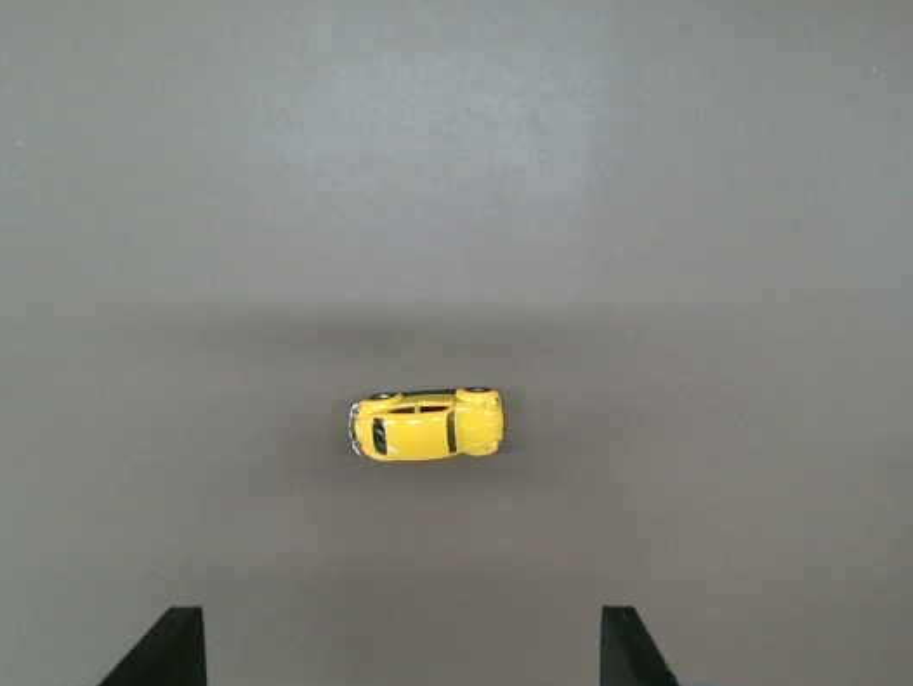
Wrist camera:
* **the yellow beetle car depth along approach from fingertips (centimetres):** 29.4
